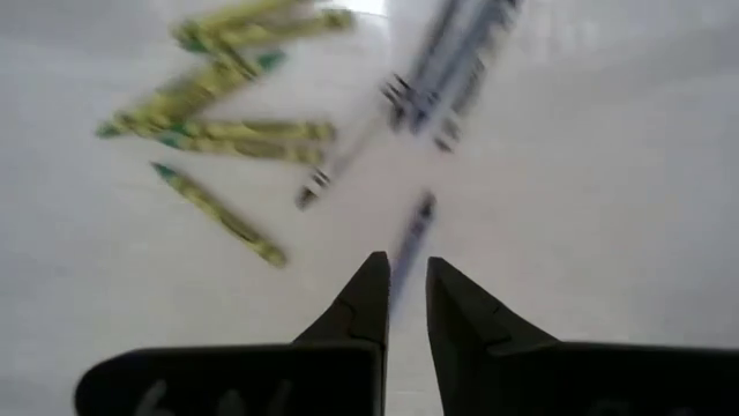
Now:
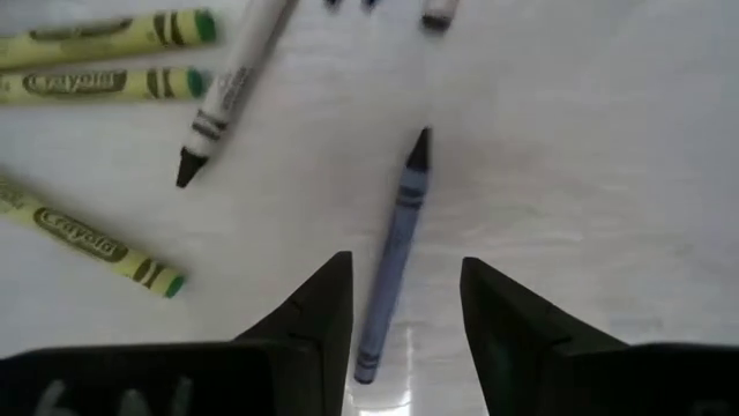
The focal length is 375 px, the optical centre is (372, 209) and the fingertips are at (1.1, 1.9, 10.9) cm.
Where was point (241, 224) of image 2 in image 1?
[326, 233]
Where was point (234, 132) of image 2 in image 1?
[334, 184]
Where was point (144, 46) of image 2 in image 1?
[299, 137]
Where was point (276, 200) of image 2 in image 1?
[347, 222]
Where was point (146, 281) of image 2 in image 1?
[266, 257]
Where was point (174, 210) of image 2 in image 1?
[291, 220]
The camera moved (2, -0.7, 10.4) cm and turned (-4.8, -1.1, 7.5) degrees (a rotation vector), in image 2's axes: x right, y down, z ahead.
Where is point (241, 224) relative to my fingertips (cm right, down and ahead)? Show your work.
Same point in image 1: (326, 233)
Lens distortion: small
Corrected for the turn = (326, 233) rotated by (4.8, 1.1, -7.5) degrees = (335, 207)
Shift in x = 335 − 241 = 94 px
Pixels from centre = 335 − 372 = -37 px
Depth = (focal length × move right − pixels from centre × move ahead) / shift = (375 × 2 − (-37) × 10.4) / 94 = (750 − (-384.8)) / 94 = 1134.8 / 94 = 12.1 cm
Right of the camera = (x − centre x) × depth / focal length = (241 − 372) × 12.1 / 375 = -4.2 cm
Down from the camera = (y − centre y) × depth / focal length = (224 − 209) × 12.1 / 375 = 0.5 cm
From the fingertips = (right, down, depth) − fingertips = (-4.2, 0.5, 12.1) − (1.1, 1.9, 10.9) = (-5.3, -1.4, 1.2) cm
Between the fingers? no
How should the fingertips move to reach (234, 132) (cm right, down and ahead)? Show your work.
Same point in image 1: (334, 184)
Lens distortion: small
Corrected for the turn = (334, 184) rotated by (4.8, 1.1, -7.5) degrees = (336, 157)
Shift in x = 336 − 234 = 102 px
Pixels from centre = 336 − 372 = -36 px
Depth = (focal length × move right − pixels from centre × move ahead) / shift = (375 × 2 − (-36) × 10.4) / 102 = (750 − (-374.4)) / 102 = 1124.4 / 102 = 11.0 cm
Right of the camera = (x − centre x) × depth / focal length = (234 − 372) × 11.0 / 375 = -4.0 cm
Down from the camera = (y − centre y) × depth / focal length = (132 − 209) × 11.0 / 375 = -2.3 cm
From the fingertips = (right, down, depth) − fingertips = (-4.0, -2.3, 11.0) − (1.1, 1.9, 10.9) = (-5.1, -4.2, 0.1) cm
Between the fingers? no
